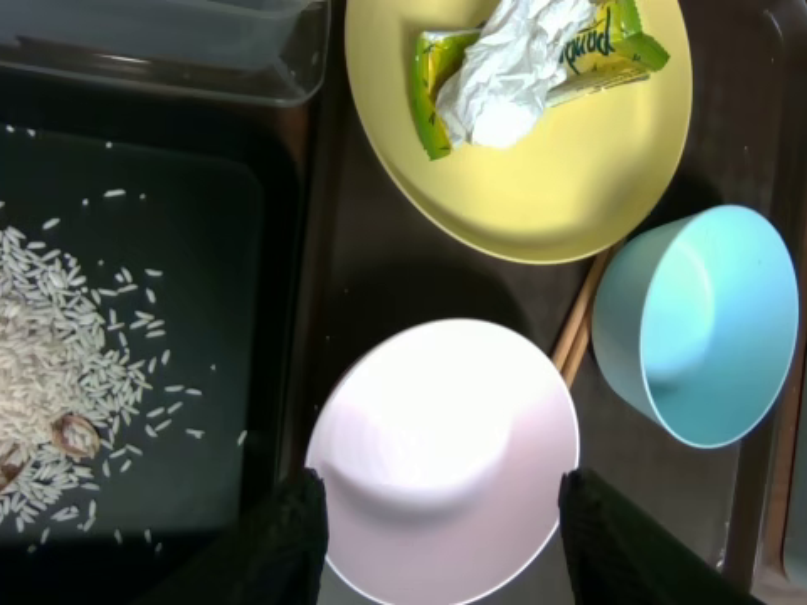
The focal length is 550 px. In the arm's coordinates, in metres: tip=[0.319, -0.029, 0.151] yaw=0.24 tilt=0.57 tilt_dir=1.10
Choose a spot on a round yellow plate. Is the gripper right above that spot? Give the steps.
Round yellow plate: at (542, 200)
Going straight down, the gripper lands at: (299, 368)
Gap right in the picture: about 0.120 m
Gap up in the picture: about 0.081 m
Picture right, in the arm's axes = (cos(yaw), sin(yaw)) = (cos(0.24), sin(0.24)) = (0.971, 0.238)
Picture up, in the arm's axes = (-sin(yaw), cos(yaw)) = (-0.238, 0.971)
Move = gap right * picture right + gap up * picture up = 0.120 * (0.971, 0.238) + 0.081 * (-0.238, 0.971) = (0.097, 0.107) m
New position = tip + move = (0.319, -0.029) + (0.097, 0.107) = (0.416, 0.078) m
Distance to move = sqrt(0.097^2 + 0.107^2) = 0.144 m
Lined up (within 0.02 m)? 0.144 >= 0.02, so no
